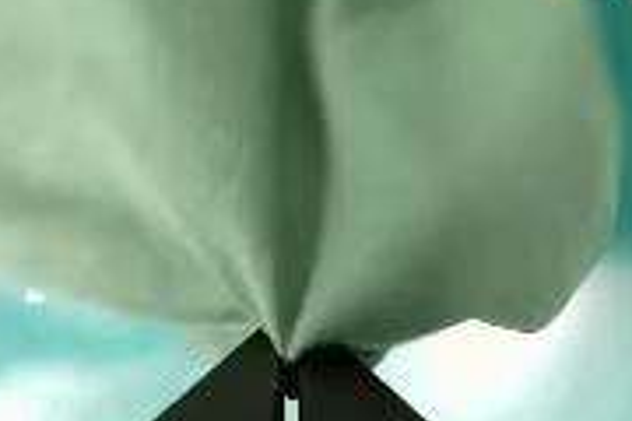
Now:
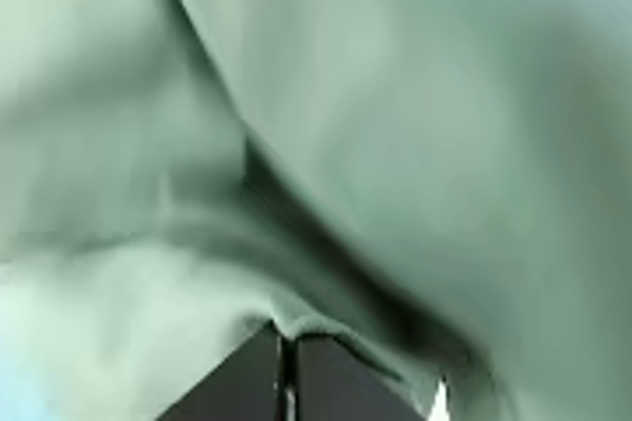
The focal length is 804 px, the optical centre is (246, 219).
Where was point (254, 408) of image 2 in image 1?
on the gripper
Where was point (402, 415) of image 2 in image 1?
on the gripper
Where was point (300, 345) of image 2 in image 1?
on the gripper
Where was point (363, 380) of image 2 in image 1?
on the gripper
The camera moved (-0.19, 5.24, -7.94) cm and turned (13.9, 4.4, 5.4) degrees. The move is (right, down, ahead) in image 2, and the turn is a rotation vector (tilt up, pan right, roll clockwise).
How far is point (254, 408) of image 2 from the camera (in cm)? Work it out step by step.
In image 1: it moves with the camera, so can't triangulate
Depth by eye ~ 12.2 cm
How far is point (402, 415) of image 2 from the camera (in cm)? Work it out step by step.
In image 1: it moves with the camera, so can't triangulate
Depth by eye ~ 12.0 cm
